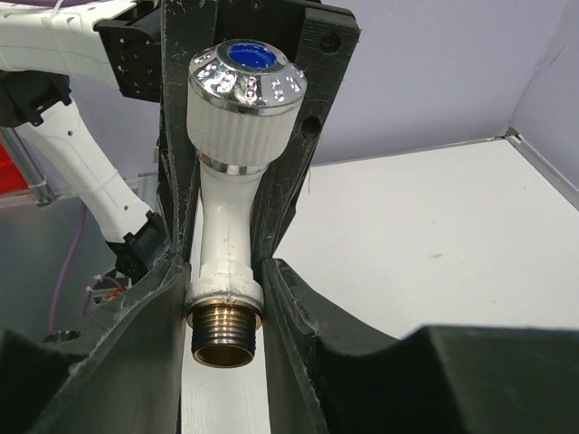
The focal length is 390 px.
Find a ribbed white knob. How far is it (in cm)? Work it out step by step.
Location: (247, 85)
Opposite edges: (243, 173), (249, 40)
Size in pixels = √((249 − 243)² + (173 − 40)²) = 133 px
Physical size ≈ 4.4 cm
Depth = focal length × physical size / size in pixels = 390 × 4.4 / 133 = 12.9 cm
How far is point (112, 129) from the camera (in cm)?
77.6
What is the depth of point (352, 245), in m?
0.67
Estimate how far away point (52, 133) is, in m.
0.45
